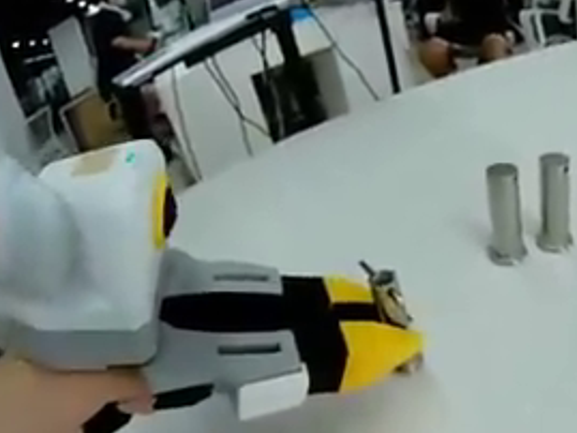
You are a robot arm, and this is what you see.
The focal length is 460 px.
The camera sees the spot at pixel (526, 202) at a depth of 12 in.
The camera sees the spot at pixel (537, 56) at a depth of 26 in.
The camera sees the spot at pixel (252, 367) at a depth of 7 in.
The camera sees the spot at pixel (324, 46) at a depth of 81 in.
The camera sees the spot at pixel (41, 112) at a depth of 139 in.
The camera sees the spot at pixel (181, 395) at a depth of 6 in.
